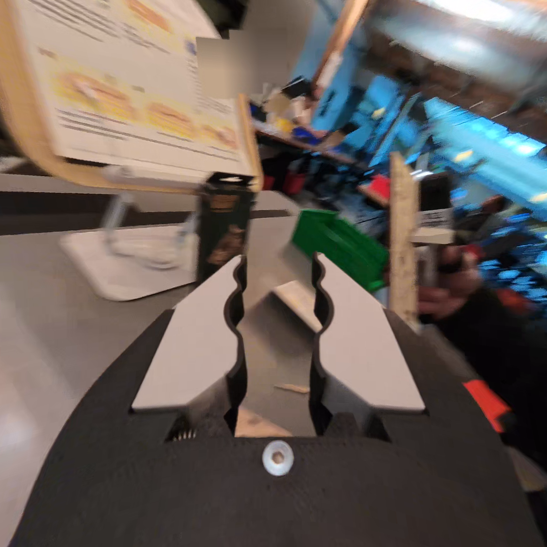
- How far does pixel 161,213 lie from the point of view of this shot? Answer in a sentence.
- The depth at pixel 161,213 is 0.595 m.
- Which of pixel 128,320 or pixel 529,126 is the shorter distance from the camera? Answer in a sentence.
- In the depth comparison of pixel 128,320 and pixel 529,126, the closer one is pixel 128,320.
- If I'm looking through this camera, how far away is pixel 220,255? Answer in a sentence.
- Seen from the camera, pixel 220,255 lies at a depth of 0.421 m.
